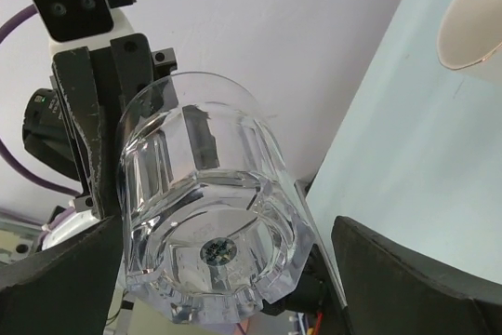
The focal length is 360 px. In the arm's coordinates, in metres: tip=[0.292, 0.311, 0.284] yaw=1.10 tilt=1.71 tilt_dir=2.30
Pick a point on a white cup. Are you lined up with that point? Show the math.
White cup: pixel (482, 33)
Where the gripper would land if it went straight down: (227, 220)
Error right in the picture: about 0.117 m
Error up in the picture: about 0.173 m
Picture right, in the arm's axes = (cos(yaw), sin(yaw)) = (cos(1.10), sin(1.10)) = (0.454, 0.891)
Picture up, in the arm's axes = (-sin(yaw), cos(yaw)) = (-0.891, 0.454)
Move = error right * picture right + error up * picture up = 0.117 * (0.454, 0.891) + 0.173 * (-0.891, 0.454) = (-0.101, 0.183) m
Target = tip + move = (0.292, 0.311) + (-0.101, 0.183) = (0.191, 0.494) m
Length of the move = sqrt((-0.101)^2 + 0.183^2) = 0.209 m
Lined up (within 0.02 m)? 0.209 >= 0.02, so no
